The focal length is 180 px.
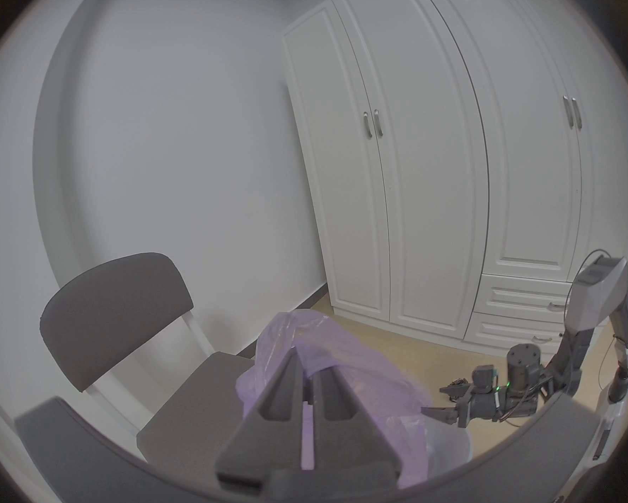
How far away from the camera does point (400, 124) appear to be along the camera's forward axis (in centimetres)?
57.3

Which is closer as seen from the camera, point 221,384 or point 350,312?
point 221,384

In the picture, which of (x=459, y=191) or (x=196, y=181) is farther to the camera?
(x=196, y=181)

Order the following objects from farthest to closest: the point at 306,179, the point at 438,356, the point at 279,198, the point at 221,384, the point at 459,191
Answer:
the point at 306,179
the point at 279,198
the point at 438,356
the point at 459,191
the point at 221,384

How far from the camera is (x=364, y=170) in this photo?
74.0 centimetres

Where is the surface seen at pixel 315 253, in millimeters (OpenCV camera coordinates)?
(12, 16, 1350)

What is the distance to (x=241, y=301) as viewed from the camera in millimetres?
896

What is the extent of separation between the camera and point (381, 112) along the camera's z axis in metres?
0.592

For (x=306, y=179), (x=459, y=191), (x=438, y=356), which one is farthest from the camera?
(x=306, y=179)

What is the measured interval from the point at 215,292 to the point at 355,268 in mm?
715

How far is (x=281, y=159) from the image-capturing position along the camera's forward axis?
3.394ft

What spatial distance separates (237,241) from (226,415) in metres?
0.733

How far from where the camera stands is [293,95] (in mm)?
768

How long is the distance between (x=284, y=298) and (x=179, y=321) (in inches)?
24.94

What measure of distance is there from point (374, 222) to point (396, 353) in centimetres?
67.0

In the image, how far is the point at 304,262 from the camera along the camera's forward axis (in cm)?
126.2

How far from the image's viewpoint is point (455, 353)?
71.4 cm

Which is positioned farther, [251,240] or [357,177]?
[251,240]

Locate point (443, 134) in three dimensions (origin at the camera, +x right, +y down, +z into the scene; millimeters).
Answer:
(458, -407, 496)

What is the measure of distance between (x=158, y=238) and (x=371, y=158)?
92.3cm

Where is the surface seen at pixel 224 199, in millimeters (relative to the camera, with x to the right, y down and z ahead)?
(-421, -250, 790)

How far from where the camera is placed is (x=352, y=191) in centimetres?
81.1

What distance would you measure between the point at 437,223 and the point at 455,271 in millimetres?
215
